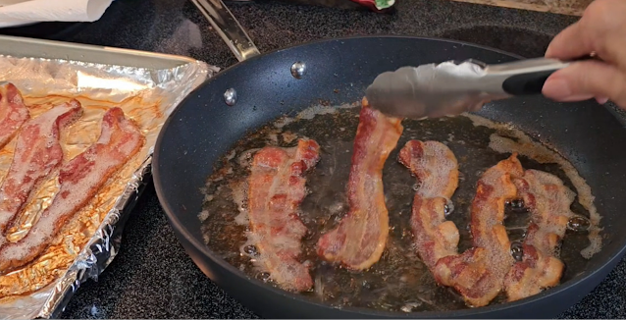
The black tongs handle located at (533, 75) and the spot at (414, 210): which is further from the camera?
The spot at (414, 210).
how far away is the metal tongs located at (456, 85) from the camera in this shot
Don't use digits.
Sixty-two centimetres.
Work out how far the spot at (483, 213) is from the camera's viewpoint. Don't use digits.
Seventy centimetres.
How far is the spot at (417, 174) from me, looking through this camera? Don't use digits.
Seventy-five centimetres.
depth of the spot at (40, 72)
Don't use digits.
Ninety-one centimetres.
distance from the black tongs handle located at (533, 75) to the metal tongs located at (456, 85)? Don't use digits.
Five centimetres.
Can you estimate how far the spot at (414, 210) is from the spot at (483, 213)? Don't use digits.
Five centimetres.
